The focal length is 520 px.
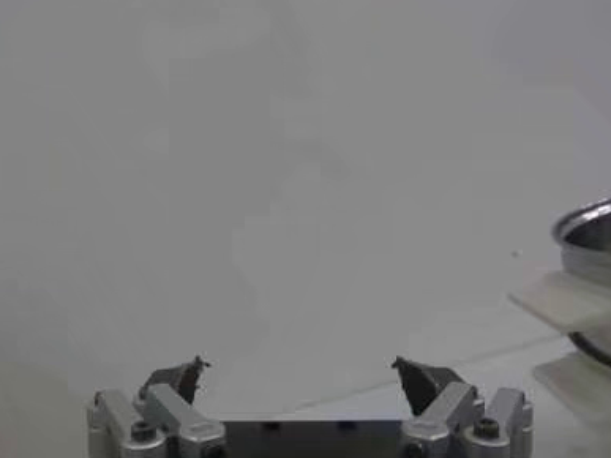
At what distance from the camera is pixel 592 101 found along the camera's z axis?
69.3cm

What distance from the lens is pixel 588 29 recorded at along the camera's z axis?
26.58 inches

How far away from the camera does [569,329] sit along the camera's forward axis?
304 millimetres

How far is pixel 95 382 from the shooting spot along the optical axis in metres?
0.658

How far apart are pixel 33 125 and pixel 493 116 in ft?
1.853

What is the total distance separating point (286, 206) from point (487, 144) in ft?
0.883

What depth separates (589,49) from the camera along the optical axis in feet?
2.232

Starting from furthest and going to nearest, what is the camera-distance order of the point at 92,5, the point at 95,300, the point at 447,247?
the point at 447,247, the point at 95,300, the point at 92,5

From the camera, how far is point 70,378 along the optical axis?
2.141 ft

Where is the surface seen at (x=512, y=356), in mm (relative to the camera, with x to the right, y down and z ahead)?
(276, 171, 706)

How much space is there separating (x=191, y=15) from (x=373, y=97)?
23.7 cm

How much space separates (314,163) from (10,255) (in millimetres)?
395

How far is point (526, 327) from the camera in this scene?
0.731 metres

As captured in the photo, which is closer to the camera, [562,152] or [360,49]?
[360,49]

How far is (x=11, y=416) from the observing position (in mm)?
650

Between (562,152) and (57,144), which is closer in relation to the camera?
(57,144)

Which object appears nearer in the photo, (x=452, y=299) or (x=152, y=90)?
(x=152, y=90)

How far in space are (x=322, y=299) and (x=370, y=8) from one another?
1.188 feet

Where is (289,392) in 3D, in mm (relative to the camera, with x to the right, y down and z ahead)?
(-22, 221, 695)

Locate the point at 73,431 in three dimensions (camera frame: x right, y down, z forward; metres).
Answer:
(-0.311, 0.271, 0.664)

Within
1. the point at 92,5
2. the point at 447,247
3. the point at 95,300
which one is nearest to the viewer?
the point at 92,5

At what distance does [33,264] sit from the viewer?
24.51 inches

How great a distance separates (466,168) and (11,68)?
566mm
